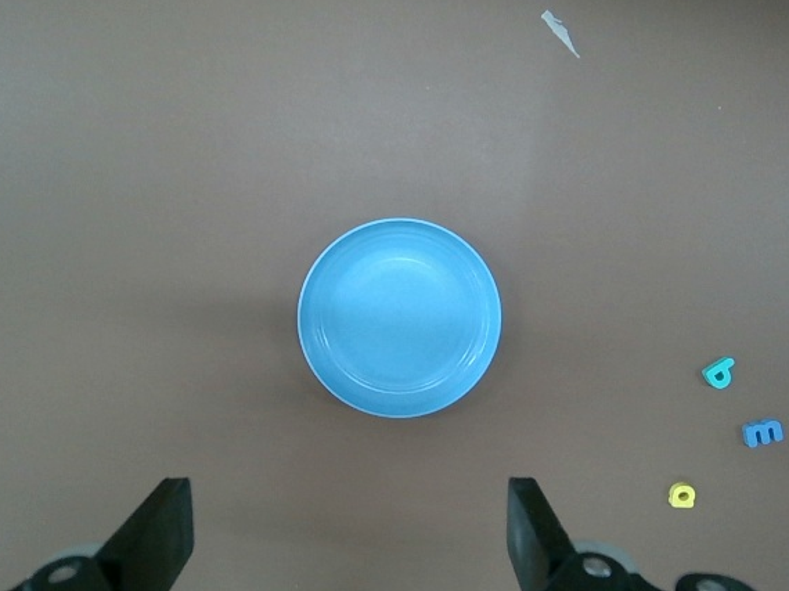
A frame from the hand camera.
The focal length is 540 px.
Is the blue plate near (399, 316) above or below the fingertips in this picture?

Above

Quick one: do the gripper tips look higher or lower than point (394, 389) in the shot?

Lower

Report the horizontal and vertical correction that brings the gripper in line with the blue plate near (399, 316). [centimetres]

right: 2.4, up: 0.0

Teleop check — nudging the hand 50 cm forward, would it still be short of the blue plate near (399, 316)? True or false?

False

